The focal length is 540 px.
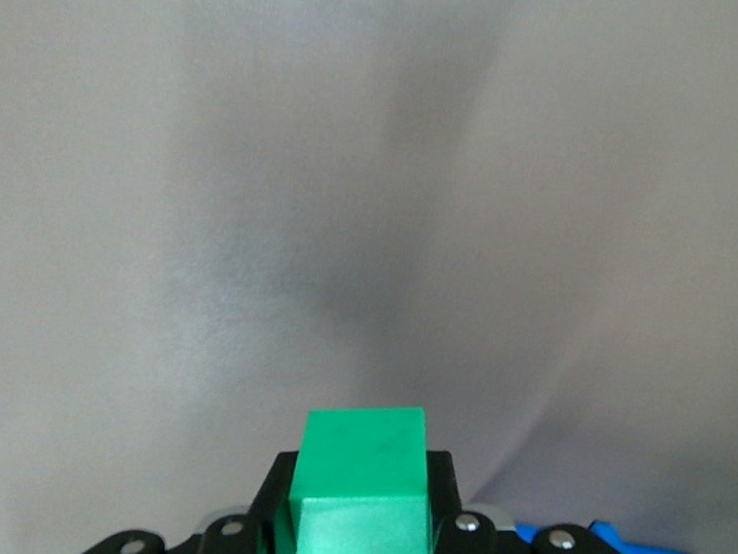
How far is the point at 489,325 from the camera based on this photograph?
0.315 meters

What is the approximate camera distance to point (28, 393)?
1.025ft

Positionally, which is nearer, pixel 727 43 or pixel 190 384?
pixel 727 43

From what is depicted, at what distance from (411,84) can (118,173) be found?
0.143 meters

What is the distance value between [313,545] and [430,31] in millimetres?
207

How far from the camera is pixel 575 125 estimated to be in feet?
0.853

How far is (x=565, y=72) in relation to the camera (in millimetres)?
248

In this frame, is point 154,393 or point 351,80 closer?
point 351,80

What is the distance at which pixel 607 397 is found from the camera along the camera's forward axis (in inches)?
13.84

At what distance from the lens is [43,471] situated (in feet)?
1.123

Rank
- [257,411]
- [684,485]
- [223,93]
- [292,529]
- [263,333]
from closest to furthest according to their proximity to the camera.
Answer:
[292,529] → [223,93] → [263,333] → [257,411] → [684,485]

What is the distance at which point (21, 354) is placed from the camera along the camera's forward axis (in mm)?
300

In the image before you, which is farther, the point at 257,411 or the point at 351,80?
the point at 257,411

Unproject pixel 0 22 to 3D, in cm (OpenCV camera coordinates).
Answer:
(-14.8, -10.2, 22.4)

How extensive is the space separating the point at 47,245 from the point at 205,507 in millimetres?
206

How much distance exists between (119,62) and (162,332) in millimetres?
139

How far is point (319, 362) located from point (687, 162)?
0.231 meters

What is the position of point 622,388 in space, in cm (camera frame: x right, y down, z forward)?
(17.1, 7.6, 34.9)

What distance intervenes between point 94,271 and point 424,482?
0.722ft

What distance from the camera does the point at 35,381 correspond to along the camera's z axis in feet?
1.015

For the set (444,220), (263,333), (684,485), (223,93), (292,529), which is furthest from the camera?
(684,485)

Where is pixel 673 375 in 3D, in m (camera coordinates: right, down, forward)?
(0.206, 0.066, 0.347)

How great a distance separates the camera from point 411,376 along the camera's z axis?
32.9 centimetres
